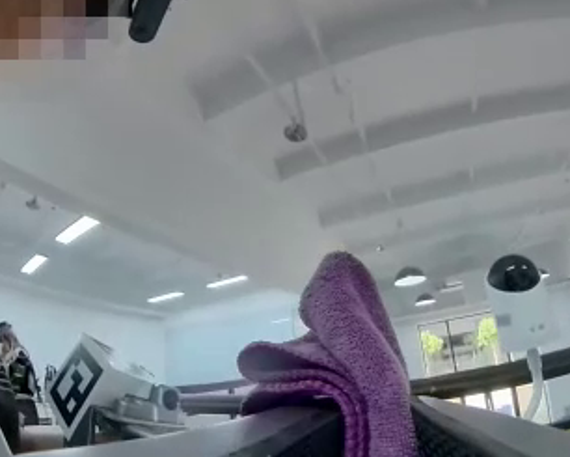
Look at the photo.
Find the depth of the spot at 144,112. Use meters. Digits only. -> 2.80
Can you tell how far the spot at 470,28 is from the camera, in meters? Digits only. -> 1.97
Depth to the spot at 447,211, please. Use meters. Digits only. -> 4.86
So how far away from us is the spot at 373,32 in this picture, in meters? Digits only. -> 2.36
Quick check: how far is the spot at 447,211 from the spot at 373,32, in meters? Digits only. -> 3.78
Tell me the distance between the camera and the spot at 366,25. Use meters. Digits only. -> 2.31
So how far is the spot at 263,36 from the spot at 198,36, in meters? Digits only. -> 0.59
